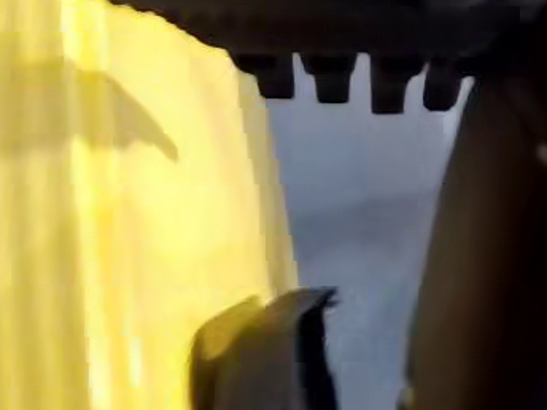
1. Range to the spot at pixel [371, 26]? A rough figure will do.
60 mm from the camera.
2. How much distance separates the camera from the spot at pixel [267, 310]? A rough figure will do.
Looks like 111 mm.
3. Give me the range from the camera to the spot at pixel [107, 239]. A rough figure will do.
The spot at pixel [107, 239] sits about 97 mm away.
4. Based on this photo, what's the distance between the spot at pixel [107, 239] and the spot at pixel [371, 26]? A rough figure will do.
It comes to 65 mm.
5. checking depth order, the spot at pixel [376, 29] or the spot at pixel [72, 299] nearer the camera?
It's the spot at pixel [376, 29].
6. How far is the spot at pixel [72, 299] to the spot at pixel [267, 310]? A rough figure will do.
My estimate is 40 mm.
